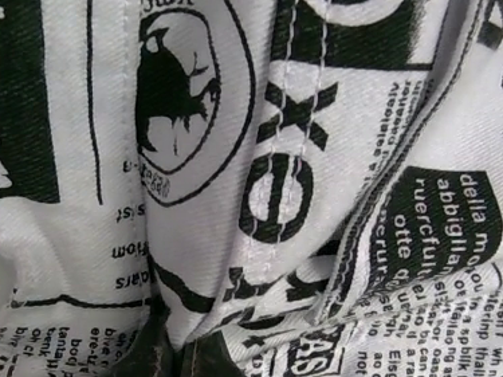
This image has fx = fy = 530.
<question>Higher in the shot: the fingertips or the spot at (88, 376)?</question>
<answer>The fingertips.</answer>
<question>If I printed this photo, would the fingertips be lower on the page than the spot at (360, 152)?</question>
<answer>Yes.</answer>
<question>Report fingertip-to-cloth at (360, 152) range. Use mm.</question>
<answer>About 69 millimeters.</answer>
